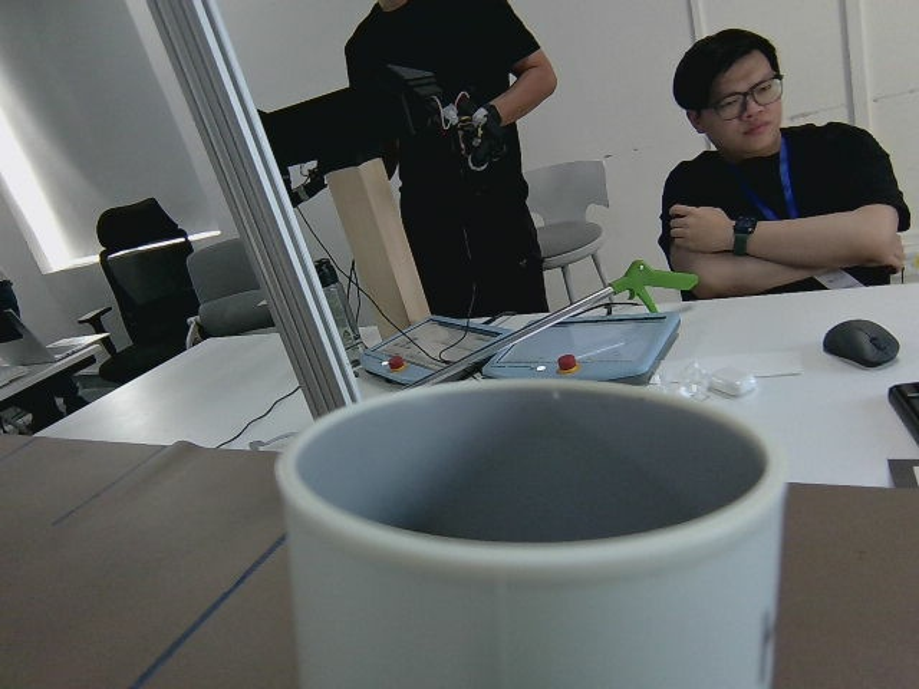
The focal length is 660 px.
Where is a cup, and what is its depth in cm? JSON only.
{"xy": [467, 481], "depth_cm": 16.0}
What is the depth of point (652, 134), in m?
2.346
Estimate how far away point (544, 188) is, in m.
2.247
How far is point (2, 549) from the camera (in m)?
0.856
